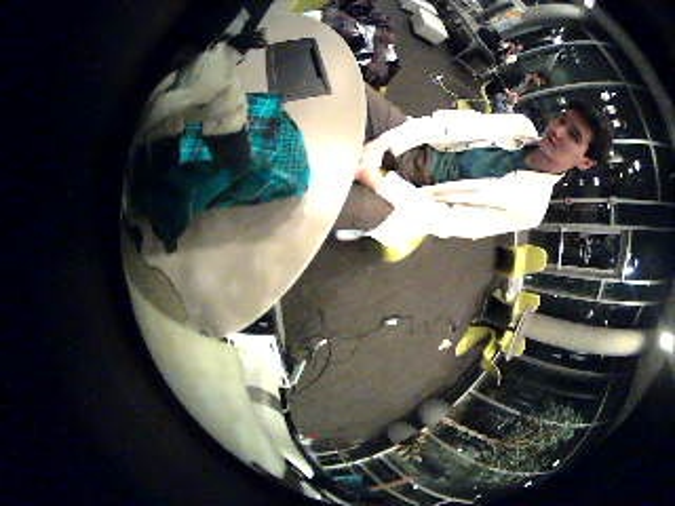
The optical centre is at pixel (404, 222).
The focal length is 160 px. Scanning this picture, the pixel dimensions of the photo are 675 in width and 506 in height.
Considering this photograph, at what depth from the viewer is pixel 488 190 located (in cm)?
45.2

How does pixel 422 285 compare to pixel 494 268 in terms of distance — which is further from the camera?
pixel 494 268

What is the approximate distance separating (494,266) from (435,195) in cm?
245.3

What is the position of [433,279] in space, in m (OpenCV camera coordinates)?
(0.284, 0.569, 1.528)

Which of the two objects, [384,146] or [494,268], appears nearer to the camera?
[384,146]

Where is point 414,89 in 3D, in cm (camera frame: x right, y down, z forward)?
(9.7, -139.7, 134.8)

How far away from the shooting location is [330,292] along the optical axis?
3.174ft

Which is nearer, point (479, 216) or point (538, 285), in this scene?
point (479, 216)

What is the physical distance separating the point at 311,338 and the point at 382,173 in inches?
46.87

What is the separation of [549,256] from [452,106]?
3.55m

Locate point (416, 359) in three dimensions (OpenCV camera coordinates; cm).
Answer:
(12.7, 153.4, 142.3)

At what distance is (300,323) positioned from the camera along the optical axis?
831 millimetres

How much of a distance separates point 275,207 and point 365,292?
1.05 meters

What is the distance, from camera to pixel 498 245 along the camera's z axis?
2.46 metres

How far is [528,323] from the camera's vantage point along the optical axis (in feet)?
7.35

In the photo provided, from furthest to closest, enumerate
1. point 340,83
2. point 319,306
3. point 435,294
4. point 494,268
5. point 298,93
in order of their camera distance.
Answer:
point 494,268 > point 435,294 > point 319,306 > point 340,83 > point 298,93

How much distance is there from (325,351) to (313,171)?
1.32 m

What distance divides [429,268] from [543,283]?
321.5 cm

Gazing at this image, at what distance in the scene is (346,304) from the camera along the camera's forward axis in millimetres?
1029

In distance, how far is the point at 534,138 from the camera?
40.5 centimetres

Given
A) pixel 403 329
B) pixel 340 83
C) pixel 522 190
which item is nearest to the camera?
pixel 340 83

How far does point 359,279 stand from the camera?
3.586 feet

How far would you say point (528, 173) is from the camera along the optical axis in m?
0.42
